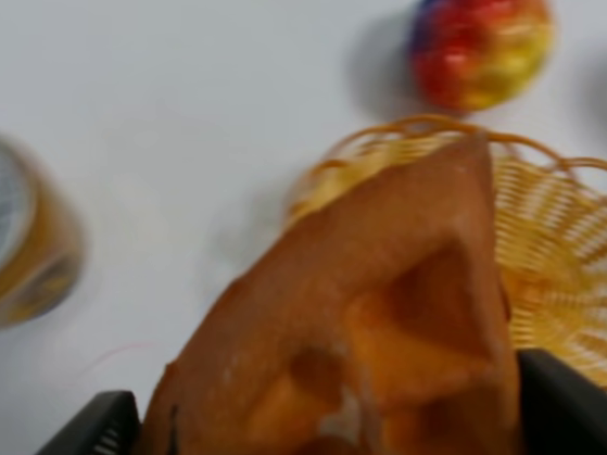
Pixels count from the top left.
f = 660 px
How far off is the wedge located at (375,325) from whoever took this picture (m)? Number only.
0.093
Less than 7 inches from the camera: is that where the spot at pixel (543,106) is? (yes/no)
No
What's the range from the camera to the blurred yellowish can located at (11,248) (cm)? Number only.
21.9
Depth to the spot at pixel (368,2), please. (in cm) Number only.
33.5
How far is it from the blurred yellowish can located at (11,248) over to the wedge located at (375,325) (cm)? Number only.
16.4
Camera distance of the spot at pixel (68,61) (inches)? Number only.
12.4
